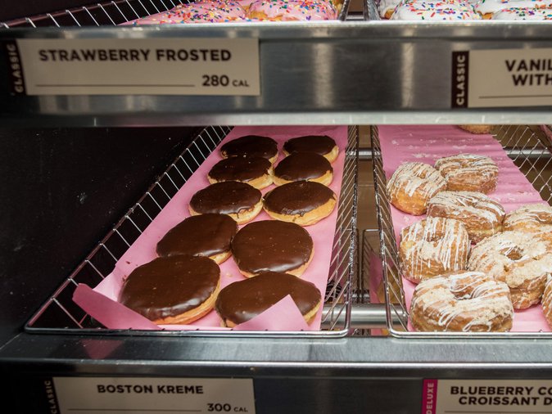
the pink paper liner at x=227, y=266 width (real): 20.1 cm
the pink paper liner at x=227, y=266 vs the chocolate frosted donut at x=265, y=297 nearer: the chocolate frosted donut
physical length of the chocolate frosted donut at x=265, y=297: 9.3 cm
